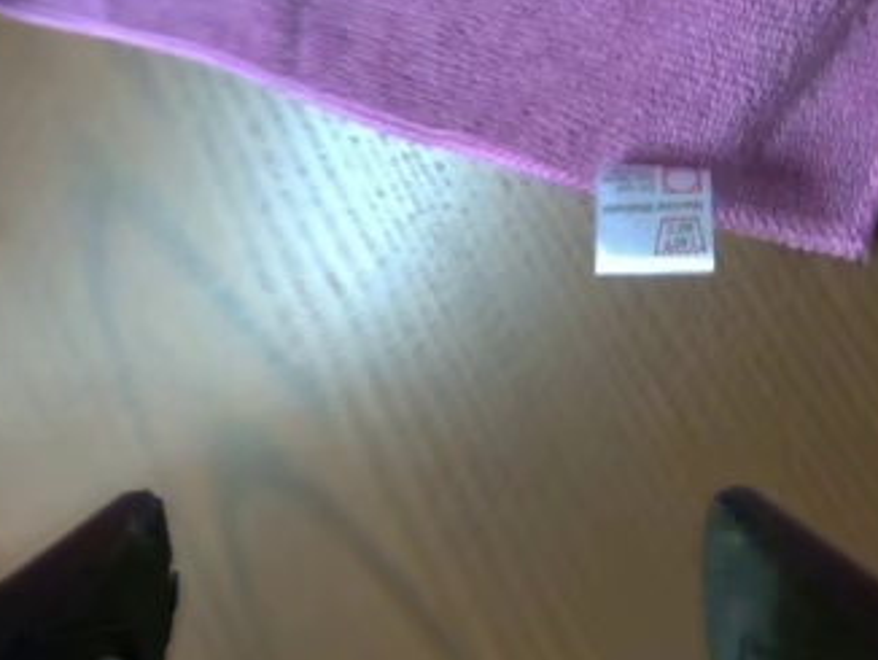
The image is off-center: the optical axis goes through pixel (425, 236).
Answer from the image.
camera frame is x right, y up, z backward. where is the small white tag, in mm? Answer: (41, 7, -158)
